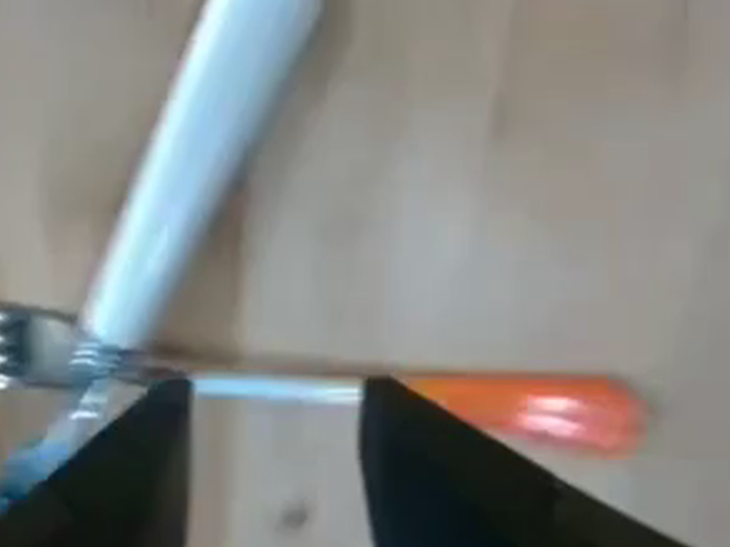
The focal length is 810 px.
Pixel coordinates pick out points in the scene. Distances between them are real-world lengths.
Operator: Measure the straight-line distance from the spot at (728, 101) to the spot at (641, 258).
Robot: Just about 3.1 cm.
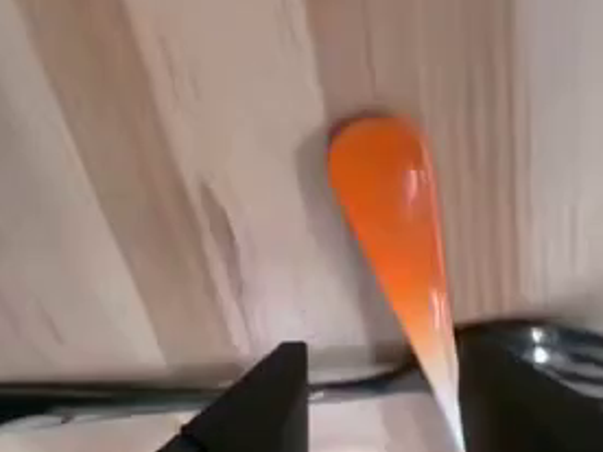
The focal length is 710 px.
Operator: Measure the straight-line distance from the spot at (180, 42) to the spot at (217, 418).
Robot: Just about 6.8 cm.
